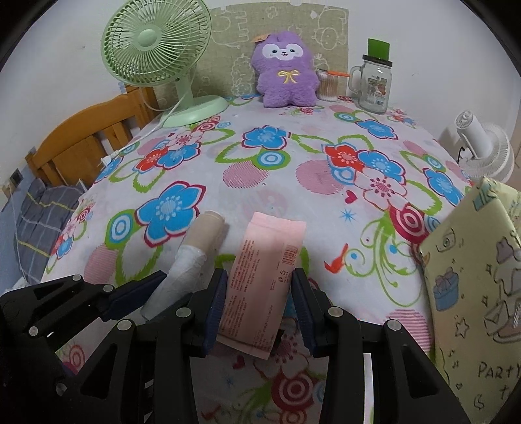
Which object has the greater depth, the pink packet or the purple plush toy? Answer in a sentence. Comparing how far the pink packet and the purple plush toy are from the camera, the farther is the purple plush toy.
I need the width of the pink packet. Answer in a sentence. The span of the pink packet from edge to edge is 3.7 centimetres.
